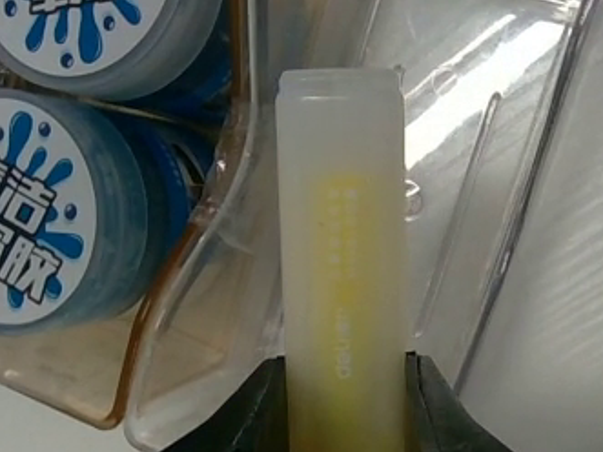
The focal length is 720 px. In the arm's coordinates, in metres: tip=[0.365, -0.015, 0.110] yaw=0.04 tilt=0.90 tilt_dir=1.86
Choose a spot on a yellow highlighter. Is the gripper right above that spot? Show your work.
Yellow highlighter: at (341, 117)
Going straight down, the gripper lands at: (349, 375)
Offset right in the image ≈ 0.006 m
Offset up in the image ≈ 0.049 m
Image right, in the arm's axes = (cos(yaw), sin(yaw)) = (cos(0.04), sin(0.04)) = (0.999, 0.040)
Image up, in the arm's axes = (-sin(yaw), cos(yaw)) = (-0.040, 0.999)
Move = offset right · image right + offset up · image up = 0.006 · (0.999, 0.040) + 0.049 · (-0.040, 0.999) = (0.004, 0.049) m
Target = tip + move = (0.365, -0.015) + (0.004, 0.049) = (0.369, 0.034) m
Length of the move = √(0.004² + 0.049²) = 0.049 m
Lined up (within 0.02 m)? 0.049 ≥ 0.02, so no
